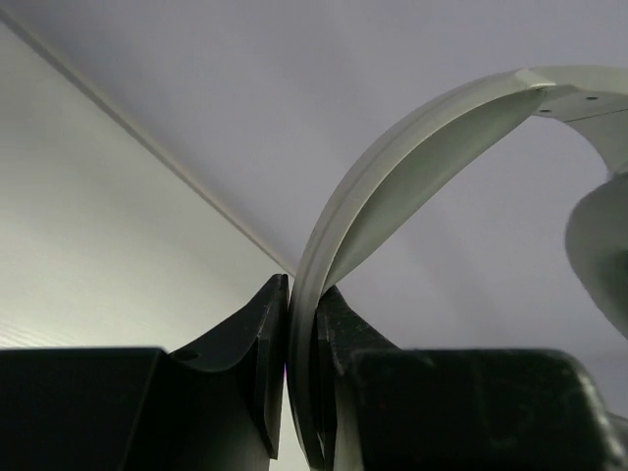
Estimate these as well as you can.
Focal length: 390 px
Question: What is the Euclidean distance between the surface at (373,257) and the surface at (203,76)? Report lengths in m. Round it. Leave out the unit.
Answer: 0.39

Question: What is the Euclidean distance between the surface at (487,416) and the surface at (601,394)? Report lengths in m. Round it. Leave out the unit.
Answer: 0.98

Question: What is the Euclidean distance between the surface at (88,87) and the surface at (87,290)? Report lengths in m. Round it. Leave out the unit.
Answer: 0.25

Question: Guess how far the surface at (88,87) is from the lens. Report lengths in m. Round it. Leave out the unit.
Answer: 0.47

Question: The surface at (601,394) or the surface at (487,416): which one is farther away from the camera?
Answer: surface at (601,394)

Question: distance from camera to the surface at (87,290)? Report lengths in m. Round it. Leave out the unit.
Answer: 0.40

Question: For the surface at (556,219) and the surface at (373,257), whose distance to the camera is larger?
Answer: surface at (373,257)

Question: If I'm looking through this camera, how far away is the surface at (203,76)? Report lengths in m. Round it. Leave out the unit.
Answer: 0.45

